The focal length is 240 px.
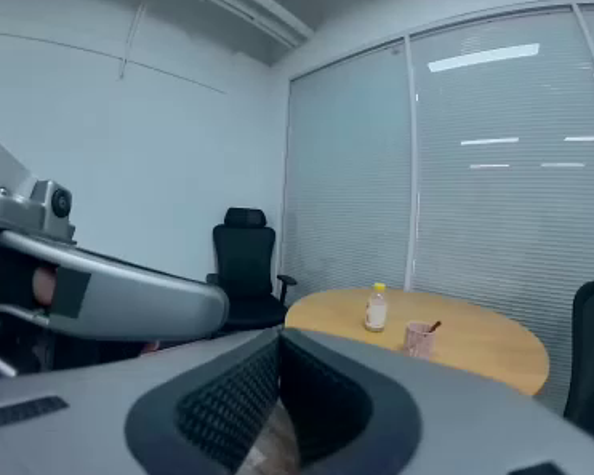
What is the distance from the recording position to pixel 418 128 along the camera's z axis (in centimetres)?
131.0

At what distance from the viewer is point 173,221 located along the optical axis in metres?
1.664

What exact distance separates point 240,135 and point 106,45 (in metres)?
1.289

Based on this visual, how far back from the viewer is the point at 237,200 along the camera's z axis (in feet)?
6.612

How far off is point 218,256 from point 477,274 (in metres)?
1.757

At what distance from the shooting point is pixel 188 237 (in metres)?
1.763

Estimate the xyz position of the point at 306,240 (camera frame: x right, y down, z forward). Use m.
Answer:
(0.077, 0.027, 1.942)

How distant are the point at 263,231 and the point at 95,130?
1.479m

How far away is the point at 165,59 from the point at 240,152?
0.987m

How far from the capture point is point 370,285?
63.29 inches

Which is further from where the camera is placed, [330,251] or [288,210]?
[288,210]

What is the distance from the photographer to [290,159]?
1999mm

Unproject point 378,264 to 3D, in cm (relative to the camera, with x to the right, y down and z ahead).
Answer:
(53.3, 18.4, 156.5)

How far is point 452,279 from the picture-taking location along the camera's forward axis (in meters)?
1.271

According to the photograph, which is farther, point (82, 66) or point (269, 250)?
point (269, 250)

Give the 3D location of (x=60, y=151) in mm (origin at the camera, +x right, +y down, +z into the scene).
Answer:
(-1479, -495, 1047)

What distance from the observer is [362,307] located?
110.6 centimetres

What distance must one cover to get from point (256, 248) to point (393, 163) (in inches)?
48.55

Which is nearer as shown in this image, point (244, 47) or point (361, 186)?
point (361, 186)

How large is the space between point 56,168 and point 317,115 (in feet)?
6.263

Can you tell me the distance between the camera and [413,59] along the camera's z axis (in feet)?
4.085
